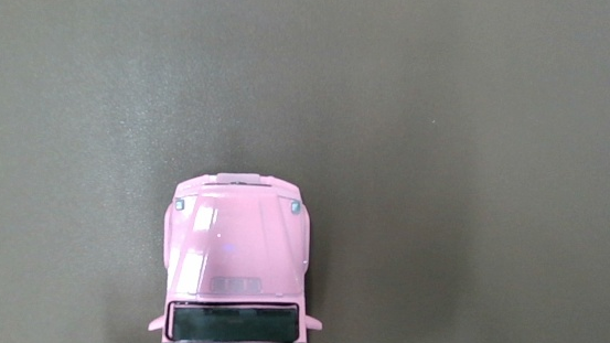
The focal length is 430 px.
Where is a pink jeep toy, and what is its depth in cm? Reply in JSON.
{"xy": [236, 227], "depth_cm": 14.2}
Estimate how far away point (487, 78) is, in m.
0.170
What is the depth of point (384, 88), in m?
0.169
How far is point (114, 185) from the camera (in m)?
0.167
